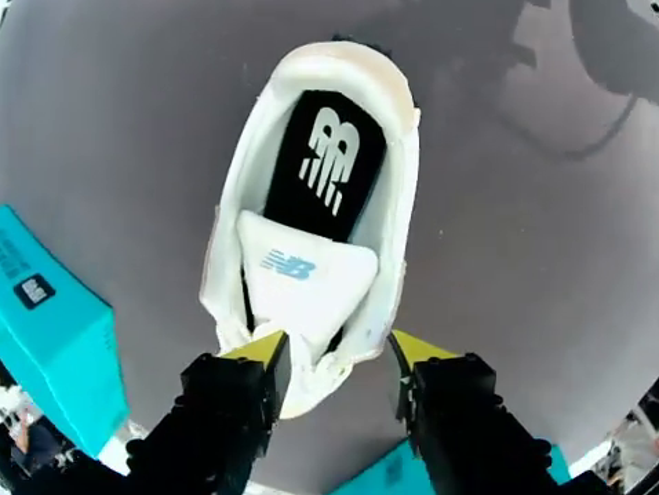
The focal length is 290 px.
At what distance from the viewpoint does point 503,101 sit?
6.66 inches

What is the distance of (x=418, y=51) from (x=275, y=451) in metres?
0.505

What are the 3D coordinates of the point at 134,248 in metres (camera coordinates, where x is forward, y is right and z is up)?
(0.253, -0.201, -0.006)

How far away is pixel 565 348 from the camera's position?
0.242 meters

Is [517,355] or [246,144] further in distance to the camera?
[517,355]

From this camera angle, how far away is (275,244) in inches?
4.69

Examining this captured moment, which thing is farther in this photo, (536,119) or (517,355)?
(517,355)

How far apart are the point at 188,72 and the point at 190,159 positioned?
0.074 metres

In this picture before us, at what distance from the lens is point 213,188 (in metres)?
0.220

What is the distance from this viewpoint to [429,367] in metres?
0.087

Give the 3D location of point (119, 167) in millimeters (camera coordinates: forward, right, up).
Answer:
(223, -207, 72)

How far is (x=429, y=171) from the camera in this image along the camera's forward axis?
0.197m

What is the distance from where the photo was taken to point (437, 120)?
182 millimetres

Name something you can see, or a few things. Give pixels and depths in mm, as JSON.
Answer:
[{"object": "raised white tongue", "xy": [302, 272], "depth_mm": 120}, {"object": "black insole", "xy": [331, 157], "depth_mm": 159}]

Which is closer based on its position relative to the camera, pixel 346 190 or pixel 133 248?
pixel 346 190

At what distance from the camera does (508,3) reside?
0.444 feet

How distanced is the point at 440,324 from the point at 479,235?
0.088 m

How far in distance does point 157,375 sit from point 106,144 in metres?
0.299
